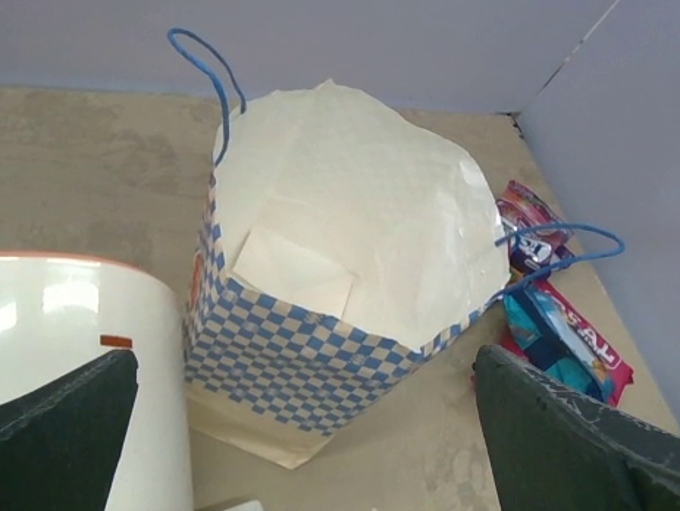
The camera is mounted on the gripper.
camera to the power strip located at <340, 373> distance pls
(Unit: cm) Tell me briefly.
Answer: I can't find the power strip in this picture.
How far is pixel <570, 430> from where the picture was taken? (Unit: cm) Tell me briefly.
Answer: Pixel <570, 430> sits about 9.1 centimetres away.
